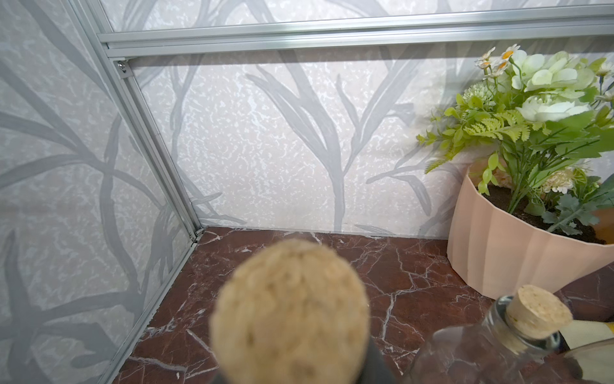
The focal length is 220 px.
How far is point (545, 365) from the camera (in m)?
0.317
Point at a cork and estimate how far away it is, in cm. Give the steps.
Location: (538, 315)
Edges: (525, 335), (552, 294)
Size in the image = √((552 - 525)² + (335 - 294)²) = 49 px
True size ≈ 2.7 cm
Depth = focal length × true size / size in the image = 220 × 2.7 / 49 = 12.1 cm
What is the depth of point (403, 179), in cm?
46.1
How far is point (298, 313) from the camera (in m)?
0.081
